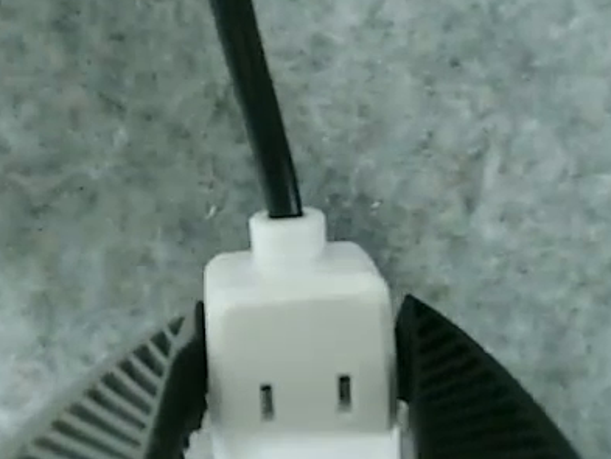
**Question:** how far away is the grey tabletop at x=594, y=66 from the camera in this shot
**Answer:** 12.1 cm

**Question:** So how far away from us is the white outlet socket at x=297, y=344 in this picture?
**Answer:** 10.9 cm

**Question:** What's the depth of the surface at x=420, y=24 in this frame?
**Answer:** 12.3 cm

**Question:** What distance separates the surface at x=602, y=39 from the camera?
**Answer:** 12.0 cm

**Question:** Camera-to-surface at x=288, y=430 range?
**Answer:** 11.2 cm

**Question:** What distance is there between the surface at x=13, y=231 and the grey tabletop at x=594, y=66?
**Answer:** 11.7 cm

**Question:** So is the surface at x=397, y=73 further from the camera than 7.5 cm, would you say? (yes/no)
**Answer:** Yes

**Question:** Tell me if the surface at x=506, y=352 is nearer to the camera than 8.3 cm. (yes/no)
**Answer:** No

